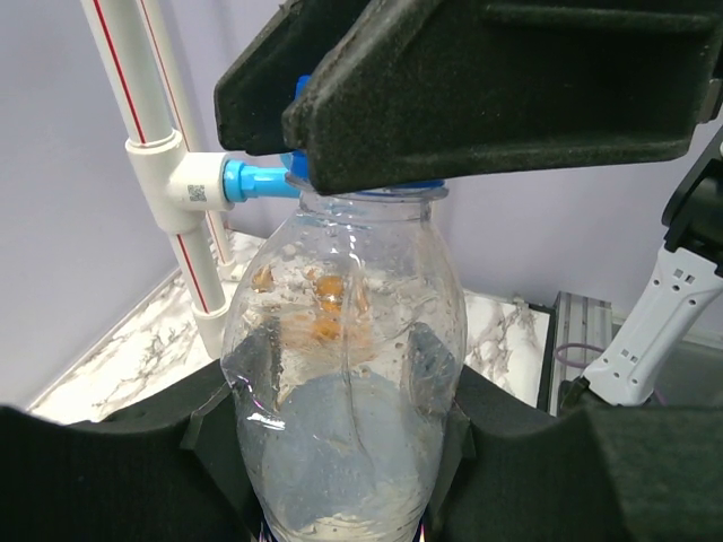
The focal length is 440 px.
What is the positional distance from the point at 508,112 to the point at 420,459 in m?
0.06

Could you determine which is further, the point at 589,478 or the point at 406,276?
the point at 406,276

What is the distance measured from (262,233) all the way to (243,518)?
0.98 meters

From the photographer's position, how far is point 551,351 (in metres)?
0.74

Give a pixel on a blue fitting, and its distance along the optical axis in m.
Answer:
(254, 181), 0.282 m

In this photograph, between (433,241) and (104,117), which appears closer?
(433,241)

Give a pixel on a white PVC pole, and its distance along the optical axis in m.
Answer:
(170, 169), 0.274 m

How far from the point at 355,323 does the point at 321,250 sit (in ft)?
0.05

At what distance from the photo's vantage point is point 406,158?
66 millimetres

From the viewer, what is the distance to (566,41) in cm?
7.2

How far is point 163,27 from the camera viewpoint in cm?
57.6

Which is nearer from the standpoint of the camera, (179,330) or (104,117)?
(104,117)

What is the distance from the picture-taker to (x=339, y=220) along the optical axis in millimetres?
80

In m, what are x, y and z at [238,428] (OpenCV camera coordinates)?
(-0.025, 0.031, 0.089)

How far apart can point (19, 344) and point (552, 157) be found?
79.8cm

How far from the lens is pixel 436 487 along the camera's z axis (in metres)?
0.08

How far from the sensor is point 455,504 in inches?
2.77

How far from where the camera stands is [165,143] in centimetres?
26.8

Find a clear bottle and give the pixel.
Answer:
[345,374]

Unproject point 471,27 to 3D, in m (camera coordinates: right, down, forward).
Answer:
(0.015, -0.036, 0.063)
